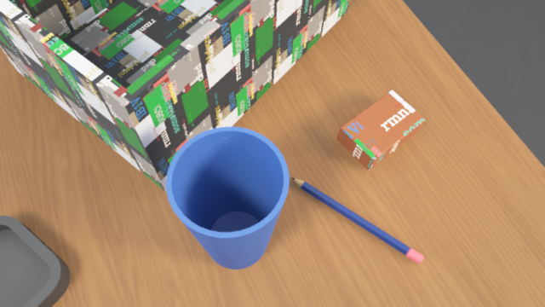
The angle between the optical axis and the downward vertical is 29 deg.
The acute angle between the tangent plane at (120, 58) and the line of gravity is 90 deg.
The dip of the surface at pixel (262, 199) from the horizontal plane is 84 deg.
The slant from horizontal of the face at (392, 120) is 0 deg.
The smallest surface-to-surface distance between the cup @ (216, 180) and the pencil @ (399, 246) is 0.041 m.
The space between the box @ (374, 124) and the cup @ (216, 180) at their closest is 0.096 m.
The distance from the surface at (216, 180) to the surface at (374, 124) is 0.148 m.
